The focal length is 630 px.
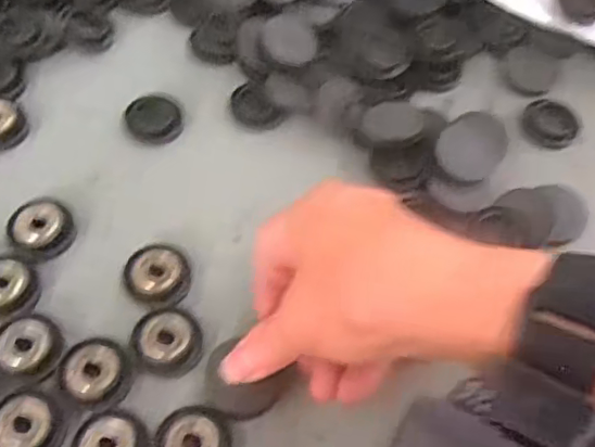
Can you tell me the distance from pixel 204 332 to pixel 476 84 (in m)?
0.22

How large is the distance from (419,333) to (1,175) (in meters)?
0.24

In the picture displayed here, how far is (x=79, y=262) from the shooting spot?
0.31 metres

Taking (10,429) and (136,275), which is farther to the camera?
(136,275)

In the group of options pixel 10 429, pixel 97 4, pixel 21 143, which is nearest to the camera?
pixel 10 429

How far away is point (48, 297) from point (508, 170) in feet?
0.79

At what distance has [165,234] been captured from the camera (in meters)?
0.32

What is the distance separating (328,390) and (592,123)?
0.23m

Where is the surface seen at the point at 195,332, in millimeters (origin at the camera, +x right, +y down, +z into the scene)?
(-46, 50, 289)

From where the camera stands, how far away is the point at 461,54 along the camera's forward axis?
0.38m

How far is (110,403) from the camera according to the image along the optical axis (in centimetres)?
27.4

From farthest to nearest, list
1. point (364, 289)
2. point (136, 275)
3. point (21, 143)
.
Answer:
point (21, 143)
point (136, 275)
point (364, 289)

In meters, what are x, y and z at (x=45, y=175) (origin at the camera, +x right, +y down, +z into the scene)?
(-0.134, -0.026, 0.336)

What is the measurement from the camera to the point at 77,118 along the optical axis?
35.4cm

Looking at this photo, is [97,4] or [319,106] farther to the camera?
[97,4]

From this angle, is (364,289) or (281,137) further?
(281,137)

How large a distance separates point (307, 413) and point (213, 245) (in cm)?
9.7

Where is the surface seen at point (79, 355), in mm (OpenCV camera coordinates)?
(-96, 58, 281)

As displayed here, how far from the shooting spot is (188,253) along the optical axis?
317mm

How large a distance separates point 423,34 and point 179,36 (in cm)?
14.9

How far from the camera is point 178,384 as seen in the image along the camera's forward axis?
0.28m

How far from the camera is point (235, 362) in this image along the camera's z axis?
0.888ft

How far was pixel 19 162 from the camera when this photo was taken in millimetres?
339
